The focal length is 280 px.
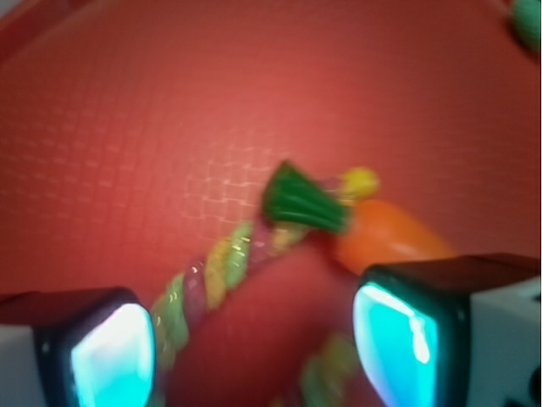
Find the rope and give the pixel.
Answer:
(212, 275)

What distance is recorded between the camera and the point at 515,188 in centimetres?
13.5

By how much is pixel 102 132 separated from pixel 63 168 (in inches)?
0.95

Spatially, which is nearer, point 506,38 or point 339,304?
point 339,304

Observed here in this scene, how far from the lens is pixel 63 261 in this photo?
11.7 centimetres

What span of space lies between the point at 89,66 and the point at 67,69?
12 mm

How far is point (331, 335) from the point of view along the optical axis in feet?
0.39

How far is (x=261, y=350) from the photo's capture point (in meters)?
0.12

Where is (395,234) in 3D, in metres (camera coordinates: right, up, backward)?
(0.051, -0.010, -0.101)

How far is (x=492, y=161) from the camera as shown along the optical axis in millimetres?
137

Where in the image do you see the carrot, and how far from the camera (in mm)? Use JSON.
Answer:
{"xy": [385, 237], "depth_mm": 100}

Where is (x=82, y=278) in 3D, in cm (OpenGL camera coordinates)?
(-7.5, -3.1, -11.6)

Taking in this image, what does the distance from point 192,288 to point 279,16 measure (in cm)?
14.3

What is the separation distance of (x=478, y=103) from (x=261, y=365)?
17.3 cm

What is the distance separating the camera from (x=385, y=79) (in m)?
0.14

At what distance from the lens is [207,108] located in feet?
0.44

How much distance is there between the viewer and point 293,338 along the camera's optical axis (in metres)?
0.12
